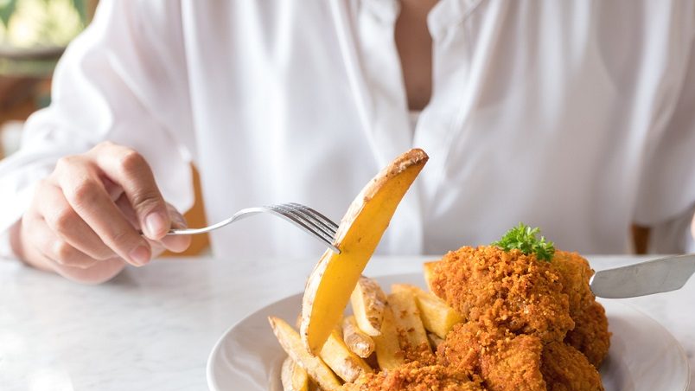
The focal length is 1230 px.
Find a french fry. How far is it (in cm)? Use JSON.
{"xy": [354, 248], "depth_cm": 66.6}
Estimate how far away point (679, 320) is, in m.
0.82
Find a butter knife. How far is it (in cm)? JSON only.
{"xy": [651, 275], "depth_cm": 74.7}
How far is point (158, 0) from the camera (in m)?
0.99
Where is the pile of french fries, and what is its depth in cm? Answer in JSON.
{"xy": [364, 339], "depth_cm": 66.5}
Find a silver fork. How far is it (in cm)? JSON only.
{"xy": [283, 212], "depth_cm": 69.3}
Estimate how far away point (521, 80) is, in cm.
100.0
